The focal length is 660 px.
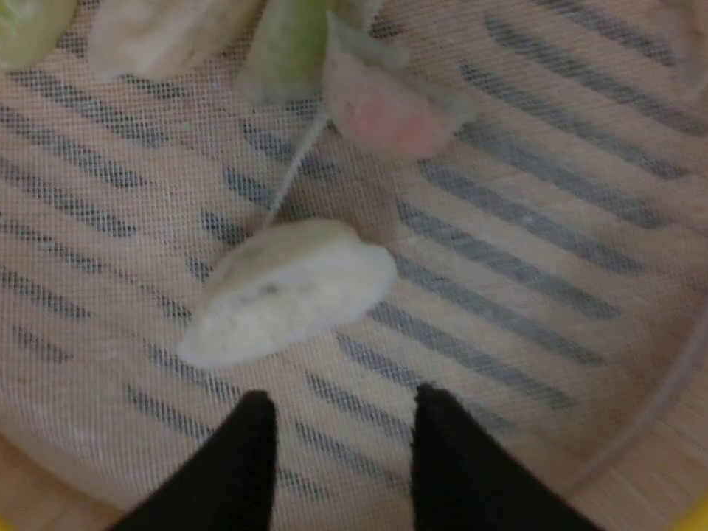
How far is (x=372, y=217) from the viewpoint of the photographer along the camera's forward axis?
0.621 ft

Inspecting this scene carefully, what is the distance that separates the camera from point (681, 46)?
18.3 centimetres

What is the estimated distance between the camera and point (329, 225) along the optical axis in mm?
179

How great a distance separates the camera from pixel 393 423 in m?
0.188

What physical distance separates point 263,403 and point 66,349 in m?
0.098

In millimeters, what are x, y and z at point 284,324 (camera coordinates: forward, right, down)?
(180, -19, 16)

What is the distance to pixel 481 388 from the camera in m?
0.188

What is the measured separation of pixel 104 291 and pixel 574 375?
0.442 ft

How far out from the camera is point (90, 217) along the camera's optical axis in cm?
19.0

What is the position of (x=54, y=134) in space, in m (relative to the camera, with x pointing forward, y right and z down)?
(0.188, -0.086, -0.037)

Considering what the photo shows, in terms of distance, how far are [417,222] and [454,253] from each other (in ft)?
0.045

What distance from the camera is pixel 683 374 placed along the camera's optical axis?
0.185 m

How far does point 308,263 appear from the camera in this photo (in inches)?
6.91

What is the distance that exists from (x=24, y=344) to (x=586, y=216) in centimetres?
15.8

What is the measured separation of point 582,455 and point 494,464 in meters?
0.108

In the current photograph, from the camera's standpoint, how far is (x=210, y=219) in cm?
19.1

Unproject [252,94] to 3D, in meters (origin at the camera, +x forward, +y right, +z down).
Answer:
(0.187, -0.029, -0.048)
